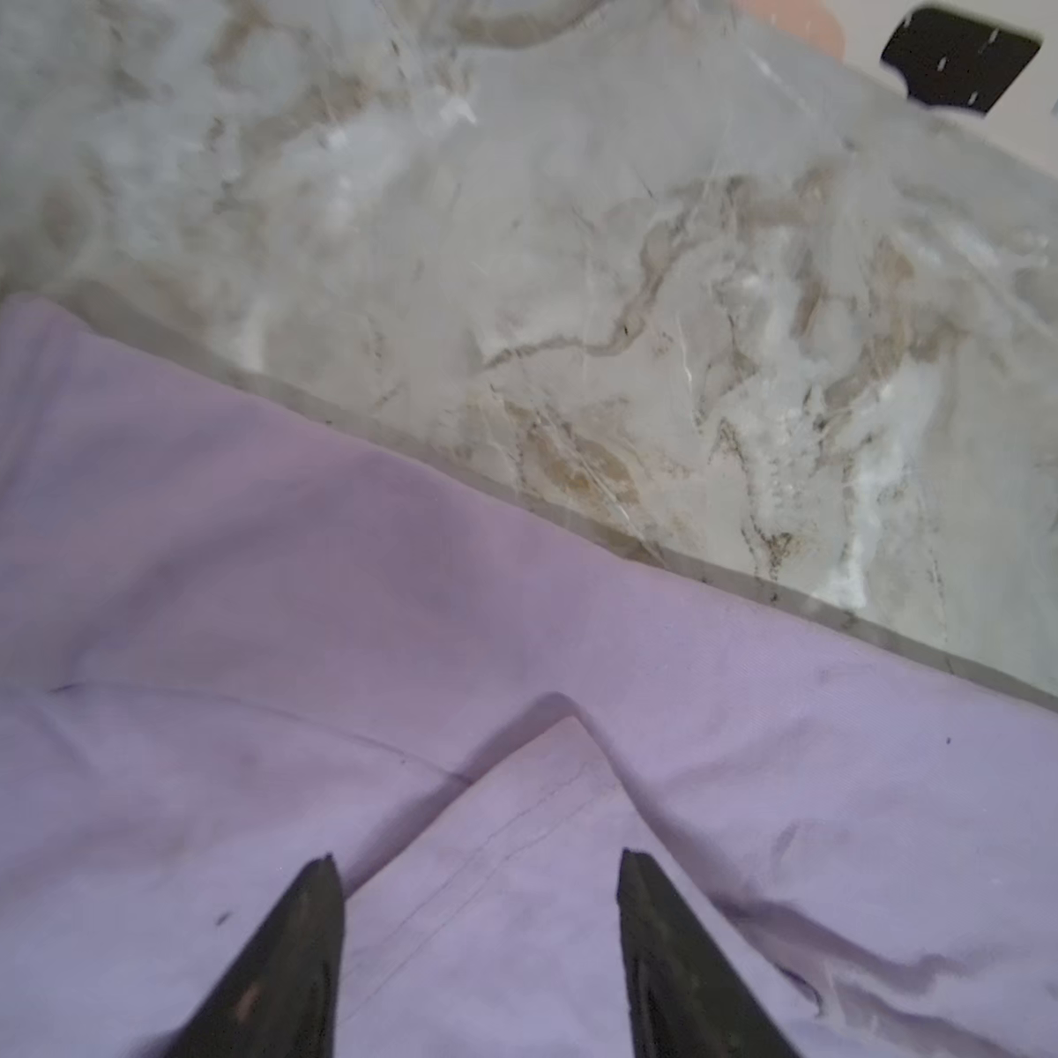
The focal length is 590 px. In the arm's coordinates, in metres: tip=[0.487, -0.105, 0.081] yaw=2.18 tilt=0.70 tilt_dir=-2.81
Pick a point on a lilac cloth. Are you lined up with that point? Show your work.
Lilac cloth: pixel (239, 637)
Going straight down, the gripper lands at: (421, 811)
Gap right in the picture ≈ -0.048 m
Gap up in the picture ≈ 0.042 m
Picture right, in the arm's axes = (cos(yaw), sin(yaw)) = (cos(2.18), sin(2.18)) = (-0.572, 0.820)
Picture up, in the arm's axes = (-sin(yaw), cos(yaw)) = (-0.820, -0.572)
Move = gap right × picture right + gap up × picture up = -0.048 × (-0.572, 0.820) + 0.042 × (-0.820, -0.572) = (-0.007, -0.063) m
Goal = tip + move = (0.487, -0.105) + (-0.007, -0.063) = (0.480, -0.168) m
Length of the move = √((-0.007)² + (-0.063)²) = 0.063 m
Lined up (within 0.02 m)? 0.063 ≥ 0.02, so no
